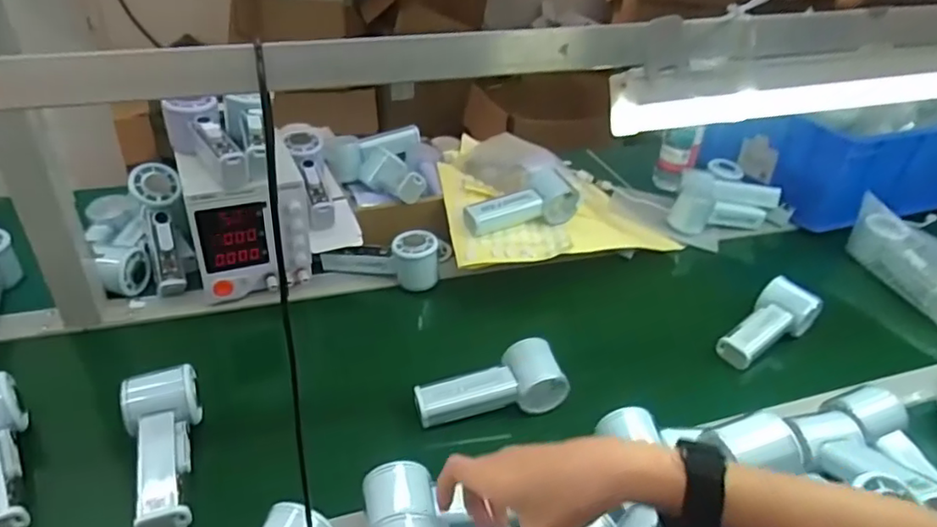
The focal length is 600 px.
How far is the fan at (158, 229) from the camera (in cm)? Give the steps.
Opposite edges: (145, 162), (182, 292)
Actual size ≈ 16.2 cm
Apparent size = sqrt((182 - 145)^2 + (292 - 162)^2) = 135 px
Distance from the camera = focal length * actual size / apparent size = 600 * 16.2 / 135 = 72.0 cm
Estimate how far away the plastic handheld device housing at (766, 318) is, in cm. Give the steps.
Opposite edges: (803, 288), (734, 367)
Actual size ≈ 12.5 cm
Apparent size = sqrt((803 - 734)^2 + (367 - 288)^2) = 105 px
Distance from the camera = focal length * actual size / apparent size = 600 * 12.5 / 105 = 71.4 cm
